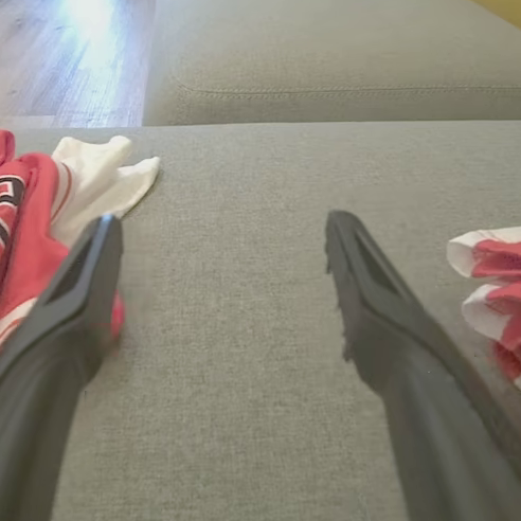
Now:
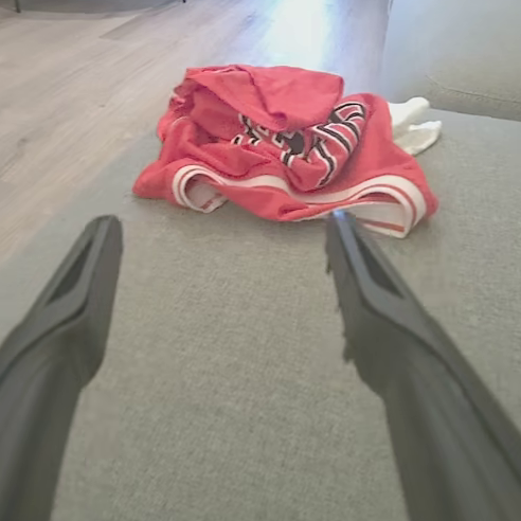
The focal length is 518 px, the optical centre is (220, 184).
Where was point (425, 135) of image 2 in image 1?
[134, 184]
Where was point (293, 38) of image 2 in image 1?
[70, 37]
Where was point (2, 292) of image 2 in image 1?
out of view
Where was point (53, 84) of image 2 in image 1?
out of view
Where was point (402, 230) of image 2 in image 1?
hidden
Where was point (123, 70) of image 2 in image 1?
out of view
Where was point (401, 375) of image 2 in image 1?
on the gripper
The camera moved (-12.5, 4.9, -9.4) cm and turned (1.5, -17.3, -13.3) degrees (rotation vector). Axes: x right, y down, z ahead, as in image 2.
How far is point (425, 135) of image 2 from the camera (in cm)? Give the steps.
Match in image 1: (134, 184)
Lens distortion: small
Corrected for the turn = (134, 184) rotated by (-1.5, 17.3, 13.3) degrees = (291, 196)
Shift in x = 291 - 425 = -134 px
Pixels from centre = 291 - 220 = 71 px
Depth = (focal length * move right - pixels from centre * move ahead) / shift = (518 * (-12.5) - 71 * (-9.4)) / (-134) = (-6475 - (-667.4)) / (-134) = -5807.6 / (-134) = 43.3 cm
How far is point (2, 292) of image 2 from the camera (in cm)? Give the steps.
Match in image 1: out of view, so can't triangulate
Estimated depth ~ 30.9 cm
